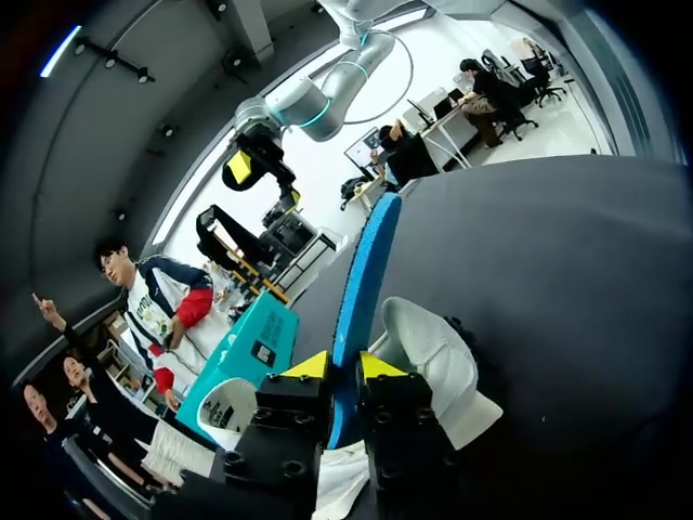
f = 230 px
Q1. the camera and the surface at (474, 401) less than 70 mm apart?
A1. No.

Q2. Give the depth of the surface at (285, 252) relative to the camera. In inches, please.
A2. Seen from the camera, the surface at (285, 252) lies at a depth of 106 in.

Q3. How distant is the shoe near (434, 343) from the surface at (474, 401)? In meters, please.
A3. The segment joining the surface at (474, 401) and the shoe near (434, 343) has a length of 0.06 m.

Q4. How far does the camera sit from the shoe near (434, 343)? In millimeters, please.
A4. From the lens, the shoe near (434, 343) is about 110 mm away.

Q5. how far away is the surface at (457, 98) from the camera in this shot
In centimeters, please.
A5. The surface at (457, 98) appears at a camera distance of 235 cm.

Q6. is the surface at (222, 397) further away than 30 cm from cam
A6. No.

